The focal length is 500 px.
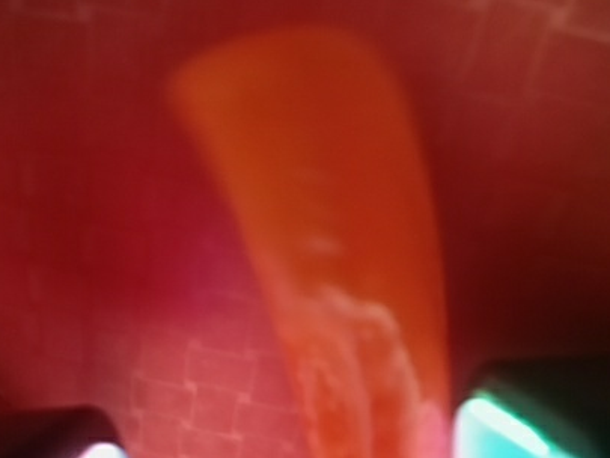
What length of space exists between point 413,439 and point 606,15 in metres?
0.058

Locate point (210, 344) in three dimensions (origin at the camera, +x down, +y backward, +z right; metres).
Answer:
(0.017, -0.072, -0.014)

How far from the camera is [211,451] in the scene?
80 mm

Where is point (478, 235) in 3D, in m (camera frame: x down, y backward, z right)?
(0.001, -0.063, 0.022)

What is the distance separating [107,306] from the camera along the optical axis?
0.071m

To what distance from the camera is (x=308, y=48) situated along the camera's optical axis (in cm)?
5.7

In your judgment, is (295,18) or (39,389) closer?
(295,18)

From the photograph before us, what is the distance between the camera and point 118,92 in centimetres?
6.0

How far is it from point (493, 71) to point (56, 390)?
0.256 ft

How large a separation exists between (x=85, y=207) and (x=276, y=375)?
36 millimetres

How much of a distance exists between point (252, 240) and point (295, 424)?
0.031 m

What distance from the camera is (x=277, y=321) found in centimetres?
6.6

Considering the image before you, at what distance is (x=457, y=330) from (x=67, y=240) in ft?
0.179

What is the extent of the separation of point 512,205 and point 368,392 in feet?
0.102

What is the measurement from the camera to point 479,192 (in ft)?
0.202

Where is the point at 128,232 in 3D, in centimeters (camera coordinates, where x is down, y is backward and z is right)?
(0.0, -6.6, -2.4)

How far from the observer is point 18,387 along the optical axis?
0.077 metres

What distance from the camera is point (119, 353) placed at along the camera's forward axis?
74 mm

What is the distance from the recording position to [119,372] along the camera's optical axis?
0.075m
